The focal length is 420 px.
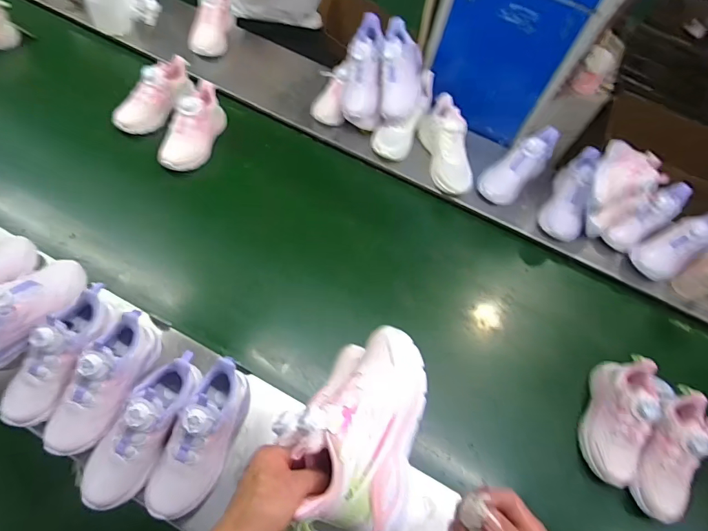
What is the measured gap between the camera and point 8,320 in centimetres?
65.1

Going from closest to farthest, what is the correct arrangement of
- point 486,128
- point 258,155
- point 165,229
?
point 165,229, point 258,155, point 486,128

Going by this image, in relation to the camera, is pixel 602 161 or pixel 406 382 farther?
pixel 602 161

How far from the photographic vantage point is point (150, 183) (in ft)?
3.137

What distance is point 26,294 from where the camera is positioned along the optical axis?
2.173ft

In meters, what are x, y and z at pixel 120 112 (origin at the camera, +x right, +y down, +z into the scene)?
(-0.550, -0.359, 0.966)

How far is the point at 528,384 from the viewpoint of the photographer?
87.9cm

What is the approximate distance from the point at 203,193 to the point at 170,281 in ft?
0.770

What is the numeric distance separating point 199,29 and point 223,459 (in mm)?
1067

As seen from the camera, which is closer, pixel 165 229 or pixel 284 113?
pixel 165 229

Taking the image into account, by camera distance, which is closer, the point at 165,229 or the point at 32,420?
the point at 32,420

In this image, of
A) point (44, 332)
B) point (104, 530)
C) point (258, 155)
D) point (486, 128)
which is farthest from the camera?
point (104, 530)

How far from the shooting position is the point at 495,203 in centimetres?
97.6

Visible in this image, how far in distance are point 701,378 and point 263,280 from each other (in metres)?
1.032

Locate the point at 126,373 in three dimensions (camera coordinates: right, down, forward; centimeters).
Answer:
(-35.4, 16.7, 64.0)

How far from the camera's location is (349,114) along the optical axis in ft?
3.233

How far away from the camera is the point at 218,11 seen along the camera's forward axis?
1118 mm

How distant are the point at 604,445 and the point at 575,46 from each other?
79.7cm

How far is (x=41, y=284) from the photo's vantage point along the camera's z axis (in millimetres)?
697

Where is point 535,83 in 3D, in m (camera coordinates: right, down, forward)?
(0.417, -0.421, 0.970)

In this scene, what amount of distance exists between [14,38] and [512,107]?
130.7cm

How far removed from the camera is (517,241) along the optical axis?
970 mm

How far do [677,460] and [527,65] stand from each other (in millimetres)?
837
